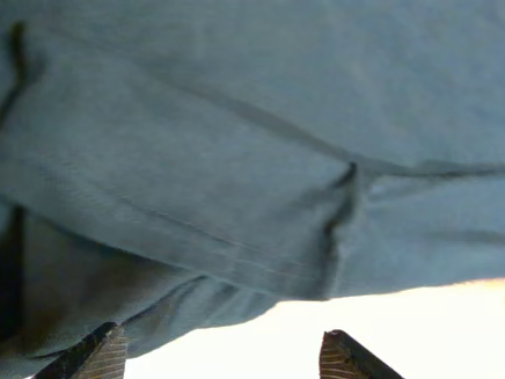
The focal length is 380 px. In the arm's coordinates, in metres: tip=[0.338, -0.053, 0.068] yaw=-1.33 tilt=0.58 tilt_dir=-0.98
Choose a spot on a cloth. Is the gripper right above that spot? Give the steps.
Cloth: pixel (174, 162)
Spot straight below the gripper: (129, 248)
Error right in the image: about 0.022 m
Error up in the image: about 0.035 m
Image right, in the arm's axes = (cos(yaw), sin(yaw)) = (cos(-1.33), sin(-1.33)) = (0.238, -0.971)
Image up, in the arm's axes = (-sin(yaw), cos(yaw)) = (0.971, 0.238)
Move = error right * image right + error up * image up = 0.022 * (0.238, -0.971) + 0.035 * (0.971, 0.238) = (0.039, -0.013) m
New position = tip + move = (0.338, -0.053) + (0.039, -0.013) = (0.377, -0.066) m
Distance to move = sqrt(0.039^2 + (-0.013)^2) = 0.041 m
Lined up (within 0.02 m)? 0.041 >= 0.02, so no
